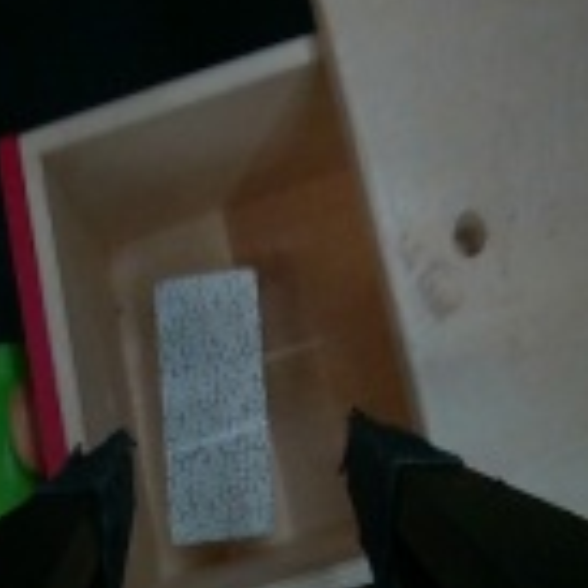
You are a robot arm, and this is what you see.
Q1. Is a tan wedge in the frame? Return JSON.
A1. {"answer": false}

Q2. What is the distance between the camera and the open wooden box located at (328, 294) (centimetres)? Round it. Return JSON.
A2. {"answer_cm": 28}

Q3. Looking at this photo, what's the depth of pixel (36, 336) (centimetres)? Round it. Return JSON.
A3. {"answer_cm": 19}

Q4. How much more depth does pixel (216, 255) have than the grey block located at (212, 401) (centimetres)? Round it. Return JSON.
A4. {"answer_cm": 4}

